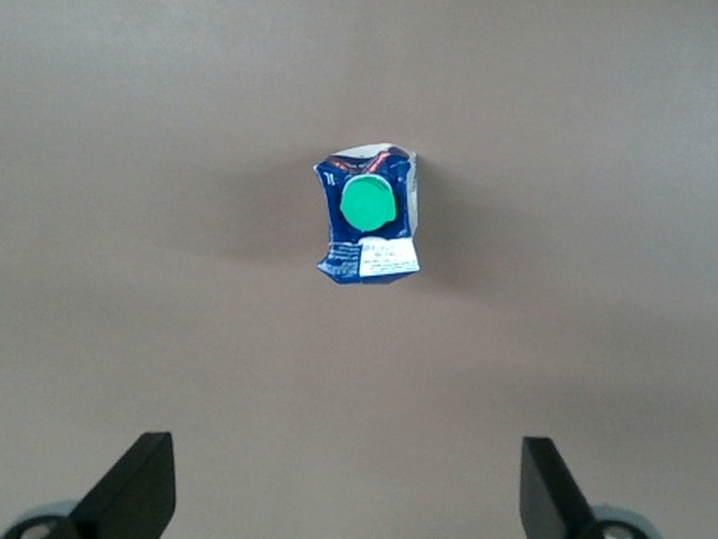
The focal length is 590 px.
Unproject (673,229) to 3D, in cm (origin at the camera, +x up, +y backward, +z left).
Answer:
(3.8, -53.4, -29.4)

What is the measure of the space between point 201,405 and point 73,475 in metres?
0.16

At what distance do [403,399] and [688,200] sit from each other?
33.2 centimetres

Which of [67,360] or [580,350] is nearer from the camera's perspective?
[580,350]

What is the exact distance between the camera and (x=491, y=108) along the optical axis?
52.3cm

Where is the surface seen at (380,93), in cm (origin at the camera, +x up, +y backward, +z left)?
(16.0, -52.9, -2.0)

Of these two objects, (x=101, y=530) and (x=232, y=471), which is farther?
(x=232, y=471)

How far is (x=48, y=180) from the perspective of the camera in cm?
57.3

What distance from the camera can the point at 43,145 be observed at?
1.855 ft

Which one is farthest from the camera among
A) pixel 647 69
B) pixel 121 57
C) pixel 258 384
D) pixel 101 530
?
pixel 258 384

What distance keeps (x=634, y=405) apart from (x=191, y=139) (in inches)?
19.73

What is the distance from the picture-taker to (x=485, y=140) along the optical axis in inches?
20.88

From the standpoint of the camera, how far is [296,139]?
1.786 ft

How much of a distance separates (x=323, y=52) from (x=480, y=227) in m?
0.22

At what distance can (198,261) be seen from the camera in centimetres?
57.9

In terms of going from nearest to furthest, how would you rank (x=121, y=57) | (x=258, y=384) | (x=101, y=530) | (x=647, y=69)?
(x=101, y=530) → (x=647, y=69) → (x=121, y=57) → (x=258, y=384)

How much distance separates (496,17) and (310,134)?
19.7cm

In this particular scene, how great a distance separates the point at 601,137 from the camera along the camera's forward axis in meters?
0.52

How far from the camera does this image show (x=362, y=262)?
0.36 m

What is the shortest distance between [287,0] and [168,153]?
0.584 ft

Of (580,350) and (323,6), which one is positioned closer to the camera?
(323,6)

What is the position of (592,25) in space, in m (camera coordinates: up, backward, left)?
(0.217, -0.500, -0.207)

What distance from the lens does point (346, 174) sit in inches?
14.33
